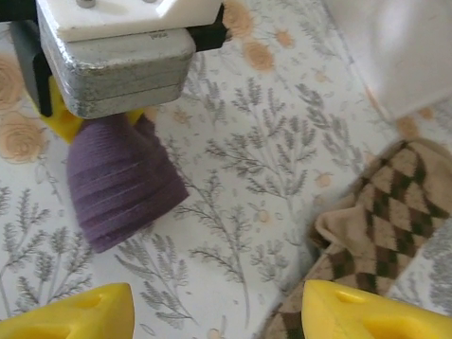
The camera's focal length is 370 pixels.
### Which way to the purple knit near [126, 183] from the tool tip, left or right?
left

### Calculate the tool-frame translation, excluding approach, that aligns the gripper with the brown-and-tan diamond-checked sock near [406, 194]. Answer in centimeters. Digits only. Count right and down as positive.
17.1, 9.5

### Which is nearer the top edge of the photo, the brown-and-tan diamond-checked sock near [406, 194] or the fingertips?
The brown-and-tan diamond-checked sock near [406, 194].

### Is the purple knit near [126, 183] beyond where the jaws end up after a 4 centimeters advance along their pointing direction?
Yep.

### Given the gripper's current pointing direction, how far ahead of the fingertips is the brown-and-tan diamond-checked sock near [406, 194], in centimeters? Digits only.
21.2

